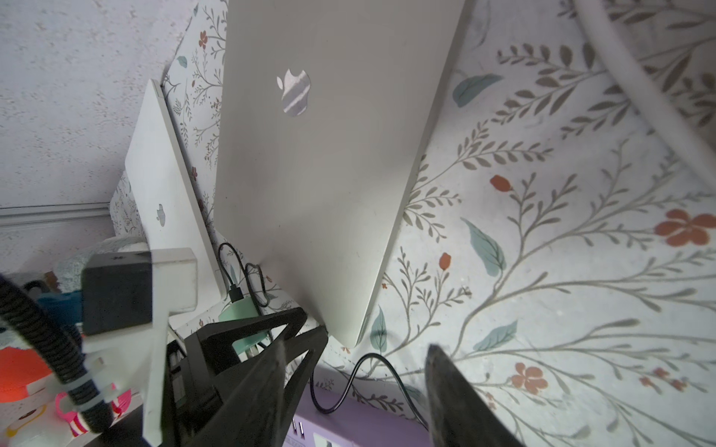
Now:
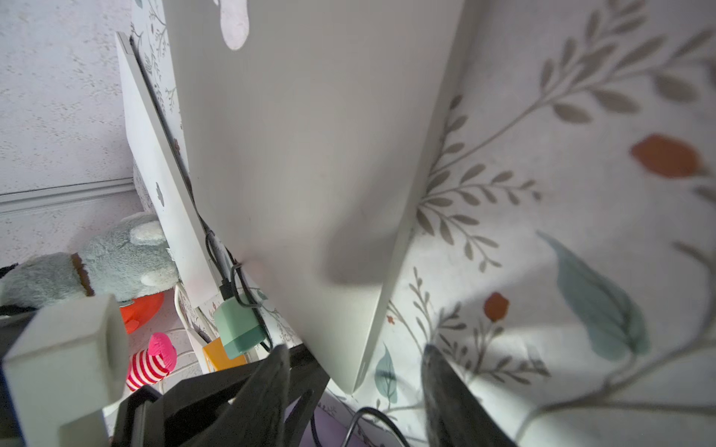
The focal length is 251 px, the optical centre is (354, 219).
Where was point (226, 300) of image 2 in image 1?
[234, 302]
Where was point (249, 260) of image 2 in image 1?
[268, 261]
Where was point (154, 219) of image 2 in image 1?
[141, 241]
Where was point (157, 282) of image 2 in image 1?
hidden
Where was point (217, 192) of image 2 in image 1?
[245, 208]
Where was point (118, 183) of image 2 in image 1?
[89, 207]
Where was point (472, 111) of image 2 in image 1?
[430, 162]
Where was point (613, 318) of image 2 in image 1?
[492, 254]
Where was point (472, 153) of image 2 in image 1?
[431, 181]
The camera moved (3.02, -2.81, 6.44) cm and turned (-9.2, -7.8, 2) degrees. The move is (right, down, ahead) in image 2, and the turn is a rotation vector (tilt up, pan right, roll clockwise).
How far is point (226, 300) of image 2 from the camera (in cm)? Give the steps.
Same point in image 1: (234, 302)
Lens distortion: small
Without the rotation = (234, 302) rotated by (9.2, 7.8, -2) degrees = (279, 259)
Parallax in x = 279 − 226 = 53 px
Pixels from centre = 279 − 354 = -75 px
Depth = (focal length × move right − pixels from centre × move ahead) / parallax = (251 × 3.02 − (-75) × 6.44) / 53 = (758.02 − (-483)) / 53 = 1241.02 / 53 = 23.4 cm
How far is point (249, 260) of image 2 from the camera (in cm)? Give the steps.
Same point in image 1: (268, 261)
Lens distortion: small
Without the rotation = (268, 261) rotated by (9.2, 7.8, -2) degrees = (306, 222)
Parallax in x = 306 − 249 = 57 px
Pixels from centre = 306 − 354 = -48 px
Depth = (focal length × move right − pixels from centre × move ahead) / parallax = (251 × 3.02 − (-48) × 6.44) / 57 = (758.02 − (-309.12)) / 57 = 1067.14 / 57 = 18.7 cm
